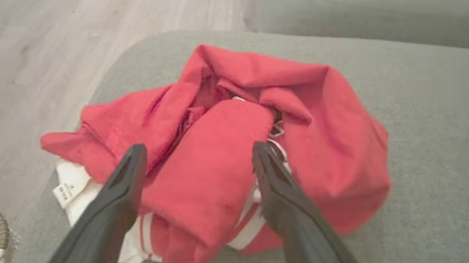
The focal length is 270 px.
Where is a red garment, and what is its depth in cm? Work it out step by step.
Location: (199, 127)
Opposite edges: (180, 76), (272, 247)
Size in the image = sqrt((272 - 180)^2 + (247 - 76)^2) = 194 px
Actual size ≈ 12.8 cm
Distance from the camera = focal length * actual size / size in the image = 270 * 12.8 / 194 = 17.8 cm
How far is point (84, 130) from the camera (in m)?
0.237
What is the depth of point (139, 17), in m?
1.019
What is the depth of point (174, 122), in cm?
18.3
